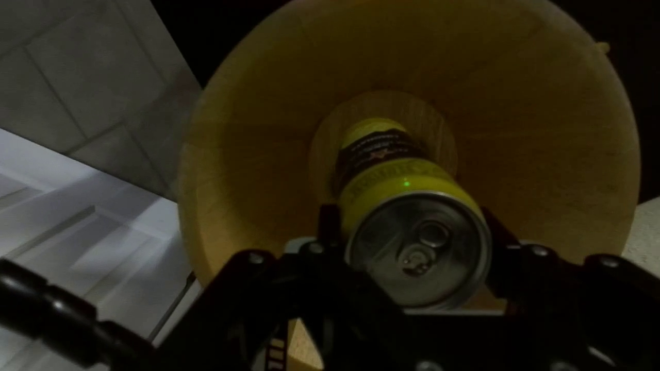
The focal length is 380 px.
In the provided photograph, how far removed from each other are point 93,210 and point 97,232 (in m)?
0.103

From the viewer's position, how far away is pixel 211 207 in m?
0.271

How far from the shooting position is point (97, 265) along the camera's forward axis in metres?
0.853

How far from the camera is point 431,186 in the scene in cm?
13.7

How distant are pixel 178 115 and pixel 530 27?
1.090 meters

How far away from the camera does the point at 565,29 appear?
0.726 feet

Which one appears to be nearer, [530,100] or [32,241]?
[530,100]

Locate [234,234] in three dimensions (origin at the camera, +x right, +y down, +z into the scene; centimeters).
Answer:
(-7.6, 3.7, 29.5)

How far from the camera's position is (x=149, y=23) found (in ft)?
3.485

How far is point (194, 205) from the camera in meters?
0.257

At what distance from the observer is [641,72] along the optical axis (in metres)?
0.374

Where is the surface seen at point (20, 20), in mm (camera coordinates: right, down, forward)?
(-873, -466, 1062)

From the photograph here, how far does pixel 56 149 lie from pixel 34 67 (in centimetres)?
24.3

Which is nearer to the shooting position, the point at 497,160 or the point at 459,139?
the point at 497,160

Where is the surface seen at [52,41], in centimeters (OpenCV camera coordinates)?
(-79.7, -41.5, 107.8)

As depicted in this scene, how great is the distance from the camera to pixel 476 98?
316mm

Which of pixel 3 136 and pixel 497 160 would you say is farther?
pixel 3 136

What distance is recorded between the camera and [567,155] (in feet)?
0.905

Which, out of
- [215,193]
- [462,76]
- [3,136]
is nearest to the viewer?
[215,193]

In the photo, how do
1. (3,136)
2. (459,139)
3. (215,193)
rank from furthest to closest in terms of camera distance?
1. (3,136)
2. (459,139)
3. (215,193)

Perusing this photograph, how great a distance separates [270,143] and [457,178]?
0.657 ft

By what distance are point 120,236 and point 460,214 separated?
40.15 inches

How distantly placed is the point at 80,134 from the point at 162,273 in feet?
1.917
